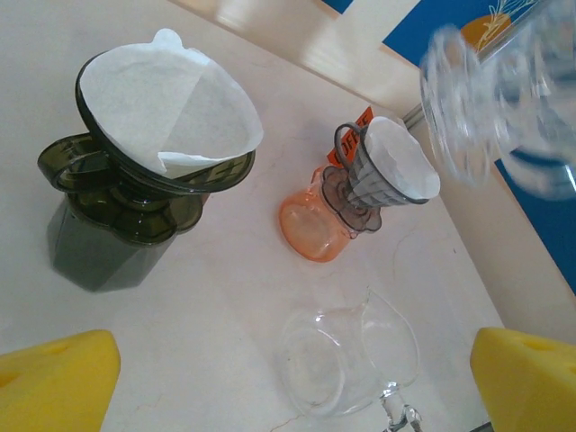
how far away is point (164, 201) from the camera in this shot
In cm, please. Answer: Around 25.4 cm.
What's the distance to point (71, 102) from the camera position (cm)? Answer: Around 37.3 cm.
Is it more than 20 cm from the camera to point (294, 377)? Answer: Yes.
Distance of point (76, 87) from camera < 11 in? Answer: Yes.
